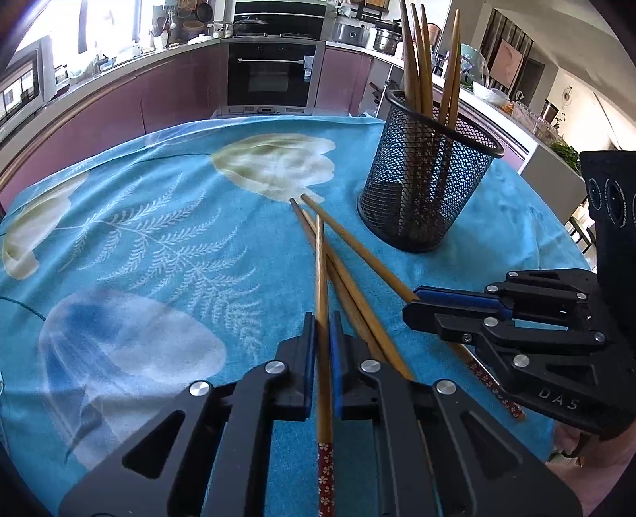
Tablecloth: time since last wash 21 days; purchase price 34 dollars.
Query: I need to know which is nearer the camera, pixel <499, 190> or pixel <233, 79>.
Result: Pixel <499, 190>.
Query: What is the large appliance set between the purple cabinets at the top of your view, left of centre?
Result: An oven
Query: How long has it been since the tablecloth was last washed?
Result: 21 days
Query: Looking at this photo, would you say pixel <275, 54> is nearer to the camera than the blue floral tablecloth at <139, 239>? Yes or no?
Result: No.
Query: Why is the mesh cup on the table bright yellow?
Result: The mesh cup is actually black, not yellow.
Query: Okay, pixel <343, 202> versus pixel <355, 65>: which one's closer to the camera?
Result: Pixel <343, 202>.
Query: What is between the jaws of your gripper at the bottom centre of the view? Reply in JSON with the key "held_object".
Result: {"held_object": "chopstick"}
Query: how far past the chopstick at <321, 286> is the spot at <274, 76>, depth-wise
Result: 1.594 m.
